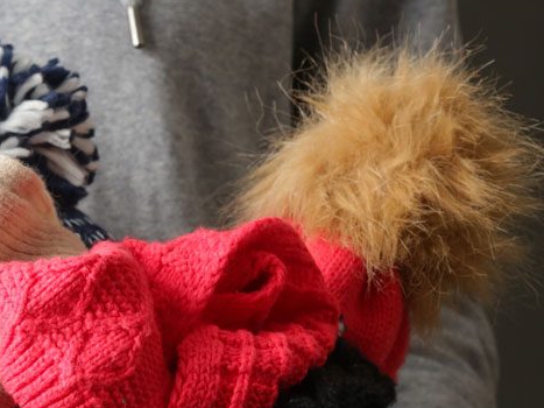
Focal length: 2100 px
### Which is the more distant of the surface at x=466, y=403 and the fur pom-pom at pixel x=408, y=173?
the surface at x=466, y=403

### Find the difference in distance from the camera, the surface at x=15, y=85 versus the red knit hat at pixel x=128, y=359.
approximately 5.7 inches

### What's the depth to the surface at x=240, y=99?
approximately 51.1 inches

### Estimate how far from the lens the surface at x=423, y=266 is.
approximately 37.2 inches

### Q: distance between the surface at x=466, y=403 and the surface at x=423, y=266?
approximately 13.3 inches

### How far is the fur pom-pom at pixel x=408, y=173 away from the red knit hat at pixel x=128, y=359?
approximately 7.1 inches

